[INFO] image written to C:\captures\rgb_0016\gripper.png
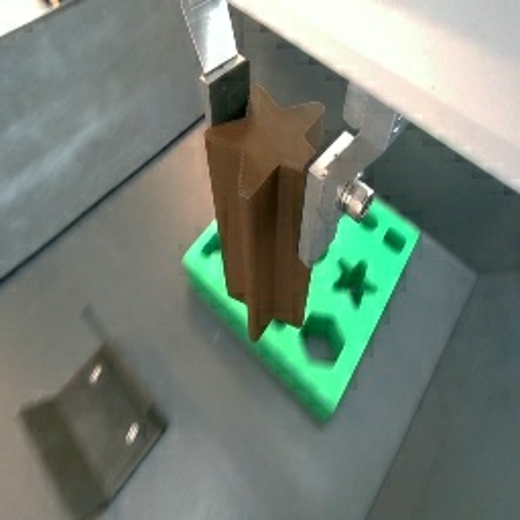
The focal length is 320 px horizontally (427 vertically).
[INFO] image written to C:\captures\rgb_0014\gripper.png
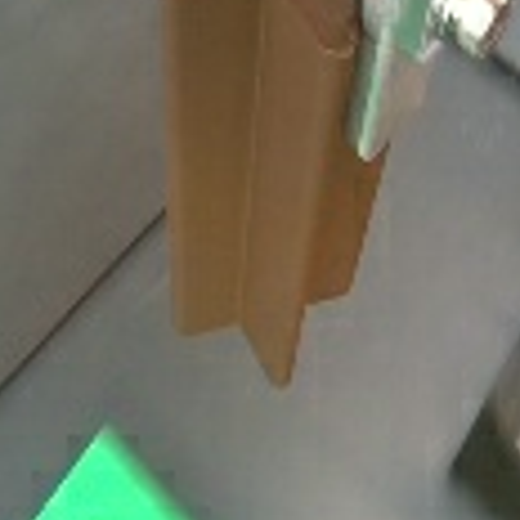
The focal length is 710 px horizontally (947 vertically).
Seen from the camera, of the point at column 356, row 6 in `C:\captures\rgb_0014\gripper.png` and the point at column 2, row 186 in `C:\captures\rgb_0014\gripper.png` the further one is the point at column 2, row 186 in `C:\captures\rgb_0014\gripper.png`.
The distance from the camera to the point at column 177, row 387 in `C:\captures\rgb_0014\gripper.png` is seventeen inches.
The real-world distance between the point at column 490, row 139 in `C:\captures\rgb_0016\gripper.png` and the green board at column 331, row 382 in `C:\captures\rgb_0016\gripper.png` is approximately twelve inches.
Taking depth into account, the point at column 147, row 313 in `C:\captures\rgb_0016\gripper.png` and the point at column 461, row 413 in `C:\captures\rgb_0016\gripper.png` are fifteen inches apart.
